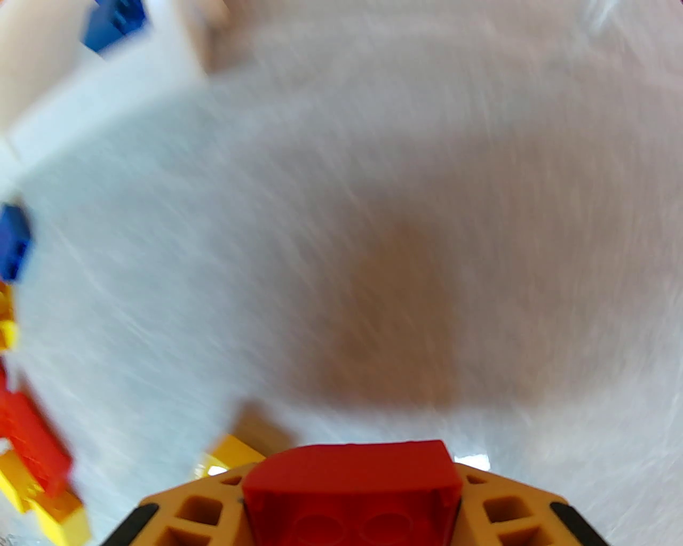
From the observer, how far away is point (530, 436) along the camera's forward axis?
0.387 ft

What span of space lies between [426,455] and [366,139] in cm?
10.3

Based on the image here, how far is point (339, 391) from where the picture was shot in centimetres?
12.4

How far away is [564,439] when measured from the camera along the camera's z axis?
0.117 meters

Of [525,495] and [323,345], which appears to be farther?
[323,345]

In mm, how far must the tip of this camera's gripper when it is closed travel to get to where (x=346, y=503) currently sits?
24

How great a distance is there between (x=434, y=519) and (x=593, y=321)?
0.098 m

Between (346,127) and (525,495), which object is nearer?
(525,495)

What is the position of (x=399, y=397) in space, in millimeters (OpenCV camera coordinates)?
(19, 37, 122)

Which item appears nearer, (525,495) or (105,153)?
(525,495)

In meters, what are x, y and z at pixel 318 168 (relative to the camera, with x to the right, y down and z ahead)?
(-0.009, -0.043, 0.121)

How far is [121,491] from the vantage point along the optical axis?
0.455 ft

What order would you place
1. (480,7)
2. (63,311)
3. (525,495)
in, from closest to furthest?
(525,495), (480,7), (63,311)

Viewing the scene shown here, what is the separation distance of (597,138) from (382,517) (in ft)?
0.513

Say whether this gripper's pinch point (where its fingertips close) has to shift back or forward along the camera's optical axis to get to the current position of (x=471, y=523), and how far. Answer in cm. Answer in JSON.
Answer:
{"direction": "back", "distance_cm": 3.1}

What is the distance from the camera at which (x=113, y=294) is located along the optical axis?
0.132m

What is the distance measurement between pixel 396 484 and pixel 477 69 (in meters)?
0.144

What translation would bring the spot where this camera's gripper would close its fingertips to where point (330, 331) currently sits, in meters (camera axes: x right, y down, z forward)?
(-0.007, -0.035, 0.033)

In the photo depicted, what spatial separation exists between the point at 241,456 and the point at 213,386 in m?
0.029

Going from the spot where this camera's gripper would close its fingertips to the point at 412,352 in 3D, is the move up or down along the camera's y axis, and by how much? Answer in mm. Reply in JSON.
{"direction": "up", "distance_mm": 28}

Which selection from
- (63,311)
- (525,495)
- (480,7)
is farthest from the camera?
(63,311)

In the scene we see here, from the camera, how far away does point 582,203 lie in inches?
4.40

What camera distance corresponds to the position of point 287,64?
0.393ft

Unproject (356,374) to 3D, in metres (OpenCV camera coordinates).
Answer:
(0.004, 0.028, 0.123)

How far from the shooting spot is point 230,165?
12.4 centimetres

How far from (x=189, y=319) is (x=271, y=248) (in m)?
0.043

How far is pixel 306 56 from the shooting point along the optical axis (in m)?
0.119
